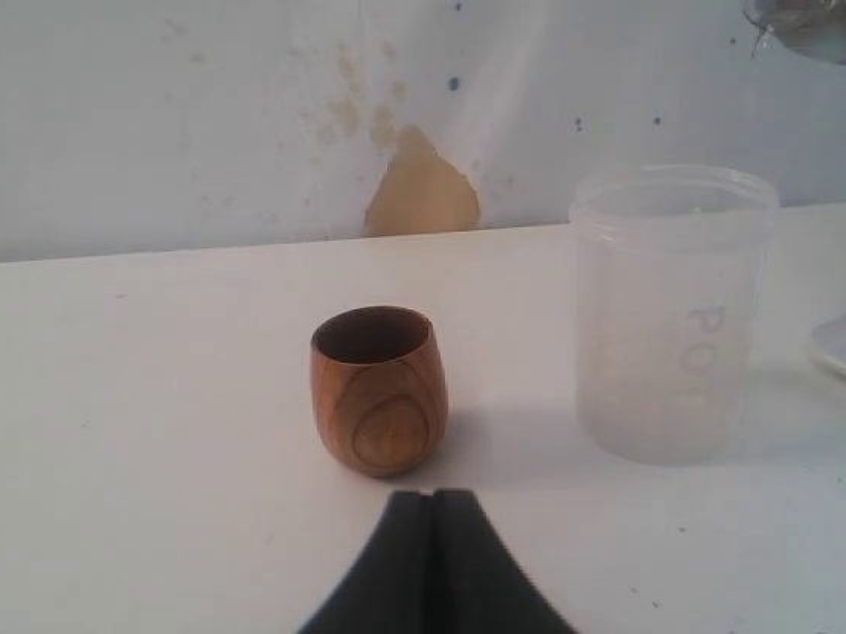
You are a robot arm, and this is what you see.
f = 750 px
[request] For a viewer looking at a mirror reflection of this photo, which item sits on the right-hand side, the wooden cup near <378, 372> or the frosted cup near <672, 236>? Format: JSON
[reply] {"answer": "the wooden cup"}
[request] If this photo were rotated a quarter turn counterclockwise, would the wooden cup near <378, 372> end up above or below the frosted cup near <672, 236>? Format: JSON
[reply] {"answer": "below"}
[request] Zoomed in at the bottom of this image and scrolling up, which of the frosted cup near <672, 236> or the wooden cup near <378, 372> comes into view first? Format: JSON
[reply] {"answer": "the wooden cup"}
